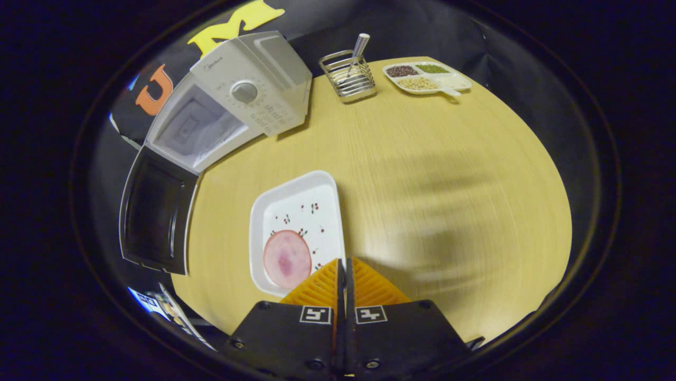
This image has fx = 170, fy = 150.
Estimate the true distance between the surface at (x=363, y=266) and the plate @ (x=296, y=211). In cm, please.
11.6 centimetres

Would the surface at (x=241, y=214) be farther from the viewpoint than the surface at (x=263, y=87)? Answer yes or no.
yes

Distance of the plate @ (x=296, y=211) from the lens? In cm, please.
20.3 centimetres

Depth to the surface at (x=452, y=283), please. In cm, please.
12.0 centimetres

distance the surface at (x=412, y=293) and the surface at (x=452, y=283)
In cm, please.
4.4 centimetres

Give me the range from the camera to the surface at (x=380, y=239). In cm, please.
16.6 centimetres

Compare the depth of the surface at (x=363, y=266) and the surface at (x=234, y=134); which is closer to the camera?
the surface at (x=363, y=266)

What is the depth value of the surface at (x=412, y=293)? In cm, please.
13.1 centimetres

